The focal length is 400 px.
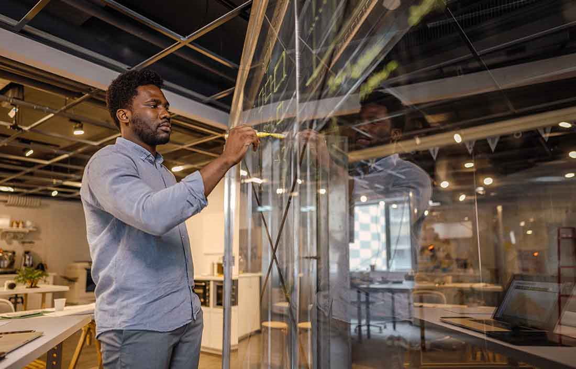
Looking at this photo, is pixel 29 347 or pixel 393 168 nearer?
pixel 29 347

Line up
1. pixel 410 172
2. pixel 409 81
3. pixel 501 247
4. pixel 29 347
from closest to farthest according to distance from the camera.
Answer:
pixel 29 347 < pixel 410 172 < pixel 409 81 < pixel 501 247

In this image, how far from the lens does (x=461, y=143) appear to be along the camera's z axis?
7613 mm

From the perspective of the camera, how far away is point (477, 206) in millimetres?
8875

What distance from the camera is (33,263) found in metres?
10.8

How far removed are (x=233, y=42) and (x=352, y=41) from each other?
215 cm

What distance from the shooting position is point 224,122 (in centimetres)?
523

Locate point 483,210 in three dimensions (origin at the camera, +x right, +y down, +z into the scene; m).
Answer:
(4.30, 0.58, 8.80)

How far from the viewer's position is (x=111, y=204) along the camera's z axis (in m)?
0.97

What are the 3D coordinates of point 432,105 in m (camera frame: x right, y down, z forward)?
(2.33, -1.27, 6.46)

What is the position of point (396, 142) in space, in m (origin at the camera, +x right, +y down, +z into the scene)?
(2.00, -0.77, 7.37)

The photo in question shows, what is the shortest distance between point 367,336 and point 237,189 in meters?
3.88

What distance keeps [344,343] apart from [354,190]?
3.71 m

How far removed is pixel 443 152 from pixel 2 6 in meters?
7.25

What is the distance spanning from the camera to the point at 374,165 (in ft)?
19.4

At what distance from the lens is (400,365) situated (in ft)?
14.6

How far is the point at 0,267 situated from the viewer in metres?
9.64

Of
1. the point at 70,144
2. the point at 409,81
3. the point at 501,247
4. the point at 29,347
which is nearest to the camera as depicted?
the point at 29,347

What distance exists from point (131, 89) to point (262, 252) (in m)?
0.96

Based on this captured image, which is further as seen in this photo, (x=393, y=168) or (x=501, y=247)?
(x=501, y=247)

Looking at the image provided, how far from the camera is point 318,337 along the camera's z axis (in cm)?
178

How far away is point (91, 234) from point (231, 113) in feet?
6.08
